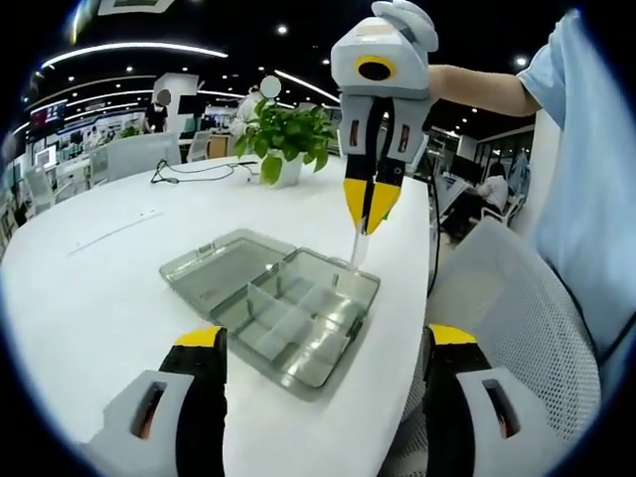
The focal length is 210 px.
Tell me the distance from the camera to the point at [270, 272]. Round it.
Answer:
Approx. 23 centimetres
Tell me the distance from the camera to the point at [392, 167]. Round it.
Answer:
Approx. 16 centimetres
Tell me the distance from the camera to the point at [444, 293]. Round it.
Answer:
Approx. 30 centimetres
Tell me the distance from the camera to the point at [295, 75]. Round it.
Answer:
Approx. 385 centimetres
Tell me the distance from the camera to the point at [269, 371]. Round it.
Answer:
Approx. 16 centimetres
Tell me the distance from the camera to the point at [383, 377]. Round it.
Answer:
Approx. 17 centimetres
